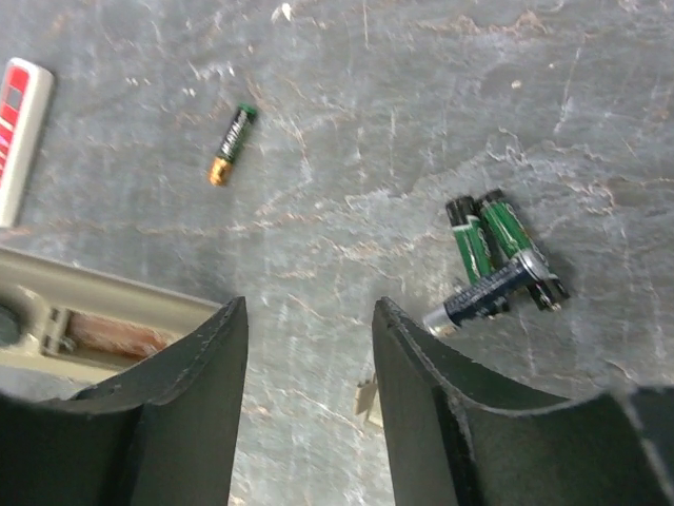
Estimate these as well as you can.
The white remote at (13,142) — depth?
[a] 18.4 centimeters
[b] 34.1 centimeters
[b]
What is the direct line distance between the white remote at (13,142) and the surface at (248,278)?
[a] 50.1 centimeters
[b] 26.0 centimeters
[b]
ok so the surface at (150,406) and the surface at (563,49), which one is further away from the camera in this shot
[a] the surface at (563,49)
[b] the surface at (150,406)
[a]
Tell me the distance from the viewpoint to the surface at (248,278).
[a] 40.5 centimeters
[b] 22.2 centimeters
[b]
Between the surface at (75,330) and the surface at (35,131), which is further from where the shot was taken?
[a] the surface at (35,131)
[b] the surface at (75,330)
[a]
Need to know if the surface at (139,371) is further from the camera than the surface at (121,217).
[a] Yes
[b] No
[b]
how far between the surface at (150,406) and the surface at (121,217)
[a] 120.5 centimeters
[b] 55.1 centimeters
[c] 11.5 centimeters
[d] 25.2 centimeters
[d]
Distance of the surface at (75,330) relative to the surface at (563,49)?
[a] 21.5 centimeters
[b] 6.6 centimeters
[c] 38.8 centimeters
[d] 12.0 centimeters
[a]
